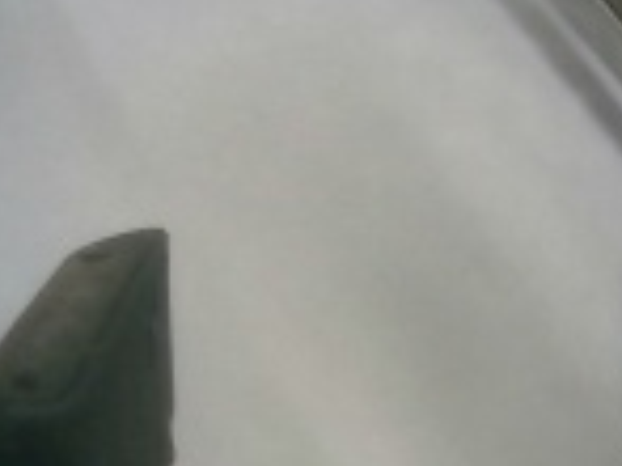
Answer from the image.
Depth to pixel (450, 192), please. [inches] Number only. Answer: 9
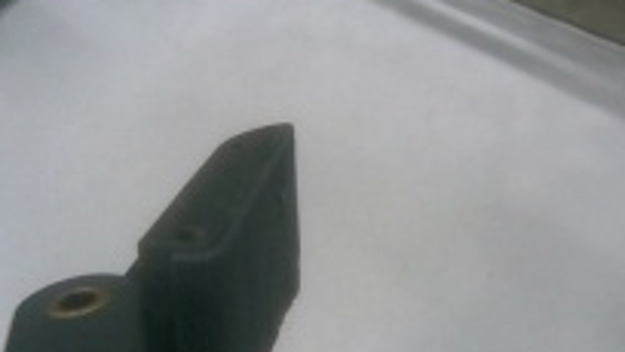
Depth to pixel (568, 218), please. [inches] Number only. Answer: 7
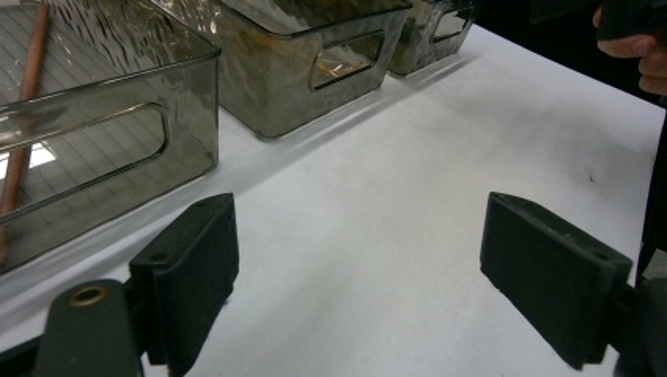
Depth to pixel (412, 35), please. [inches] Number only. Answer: 13
